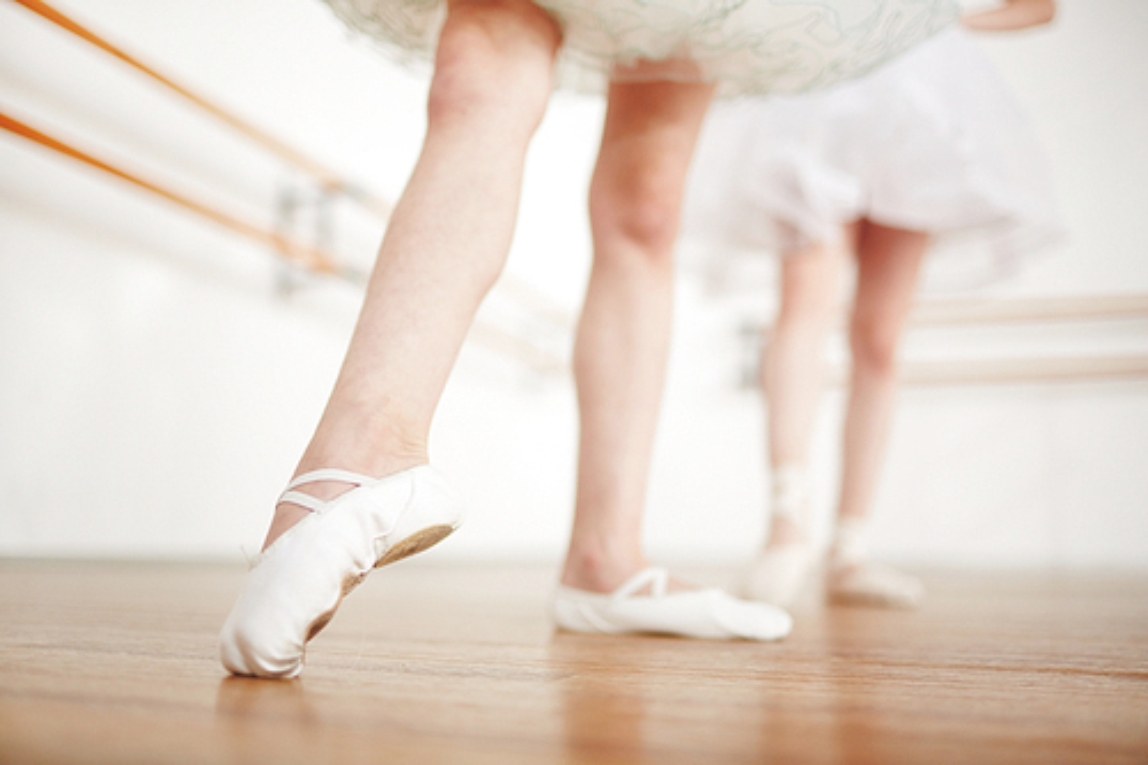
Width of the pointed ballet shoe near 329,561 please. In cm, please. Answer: 6.7 centimeters.
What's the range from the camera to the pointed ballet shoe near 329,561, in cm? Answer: 69.8 centimeters.
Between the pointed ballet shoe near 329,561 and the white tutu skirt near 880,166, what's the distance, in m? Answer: 1.146 meters.
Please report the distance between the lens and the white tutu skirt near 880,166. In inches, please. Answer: 63.9 inches.
